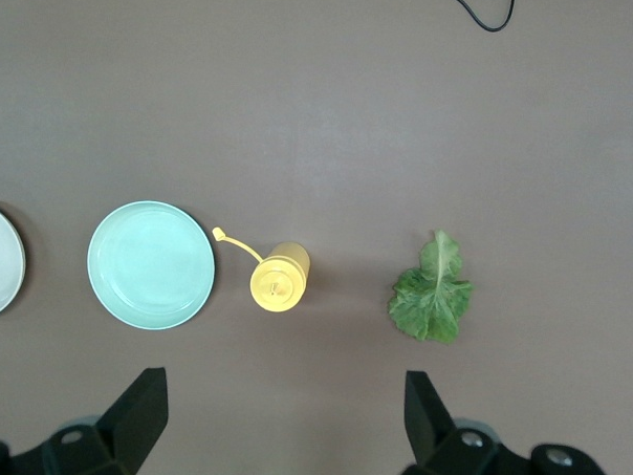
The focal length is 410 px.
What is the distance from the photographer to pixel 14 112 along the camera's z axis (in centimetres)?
62.5

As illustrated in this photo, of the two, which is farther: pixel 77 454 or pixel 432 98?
pixel 432 98

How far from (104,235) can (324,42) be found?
1.447 feet

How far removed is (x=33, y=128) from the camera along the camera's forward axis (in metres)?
0.626

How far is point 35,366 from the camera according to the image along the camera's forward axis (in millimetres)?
672

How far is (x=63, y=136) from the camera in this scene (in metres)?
0.625

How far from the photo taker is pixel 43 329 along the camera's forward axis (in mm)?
663

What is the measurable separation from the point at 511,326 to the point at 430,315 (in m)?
0.130

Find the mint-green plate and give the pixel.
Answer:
(150,265)

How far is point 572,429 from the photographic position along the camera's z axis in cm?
63.2

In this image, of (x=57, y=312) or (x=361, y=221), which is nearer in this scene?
(x=361, y=221)

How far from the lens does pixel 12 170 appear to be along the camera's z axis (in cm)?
63.6

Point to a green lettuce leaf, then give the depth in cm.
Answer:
(432, 301), 60.5 cm

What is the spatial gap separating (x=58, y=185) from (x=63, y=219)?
0.180 feet

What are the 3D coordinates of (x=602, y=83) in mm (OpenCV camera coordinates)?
(409, -221, 573)

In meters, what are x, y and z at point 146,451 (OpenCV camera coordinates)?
(-0.056, 0.070, 0.133)

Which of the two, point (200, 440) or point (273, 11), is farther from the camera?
point (200, 440)

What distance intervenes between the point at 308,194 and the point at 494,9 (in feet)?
1.228

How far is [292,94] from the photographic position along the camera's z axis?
0.599m

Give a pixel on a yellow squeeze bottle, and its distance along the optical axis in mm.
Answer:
(278, 278), 454 mm
